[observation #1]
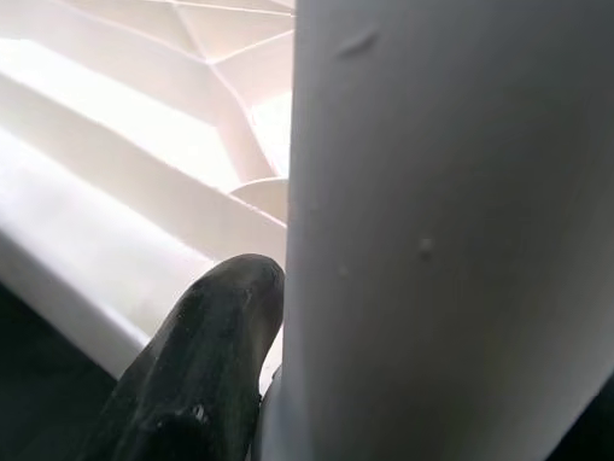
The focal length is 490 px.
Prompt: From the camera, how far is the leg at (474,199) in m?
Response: about 0.049 m

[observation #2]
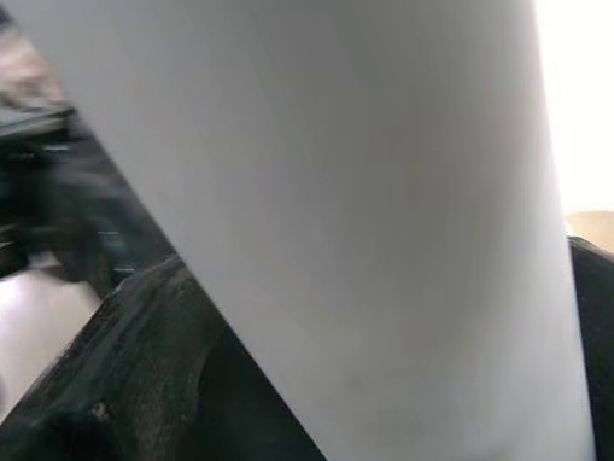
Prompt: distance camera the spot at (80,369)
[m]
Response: about 0.062 m

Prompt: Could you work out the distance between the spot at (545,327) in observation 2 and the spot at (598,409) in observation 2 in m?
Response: about 0.015 m

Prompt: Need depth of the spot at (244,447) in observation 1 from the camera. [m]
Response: about 0.068 m

